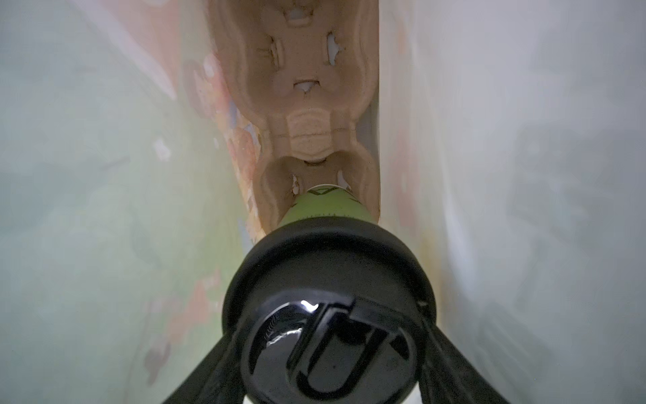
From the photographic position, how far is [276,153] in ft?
0.540

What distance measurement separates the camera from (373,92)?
0.157m

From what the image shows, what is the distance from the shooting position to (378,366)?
71mm

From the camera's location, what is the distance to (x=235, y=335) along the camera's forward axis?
2.65 inches

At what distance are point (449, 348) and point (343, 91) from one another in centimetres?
14.6

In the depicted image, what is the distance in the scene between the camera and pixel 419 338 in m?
0.069

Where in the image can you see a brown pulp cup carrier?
[307,105]

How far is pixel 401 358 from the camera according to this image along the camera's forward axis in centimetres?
7.0

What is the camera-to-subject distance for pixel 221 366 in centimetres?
6.2

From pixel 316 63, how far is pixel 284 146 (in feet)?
0.194

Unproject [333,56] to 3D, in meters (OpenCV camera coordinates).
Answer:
(0.001, -0.095, 0.161)

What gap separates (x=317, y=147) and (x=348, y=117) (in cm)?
2.9

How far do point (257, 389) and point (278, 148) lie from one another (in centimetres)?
13.0

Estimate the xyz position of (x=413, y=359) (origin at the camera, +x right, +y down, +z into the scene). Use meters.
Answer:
(0.025, 0.046, 0.070)

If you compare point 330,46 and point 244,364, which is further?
point 330,46

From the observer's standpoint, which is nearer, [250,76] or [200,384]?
[200,384]

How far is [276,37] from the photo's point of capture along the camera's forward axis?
0.155 metres
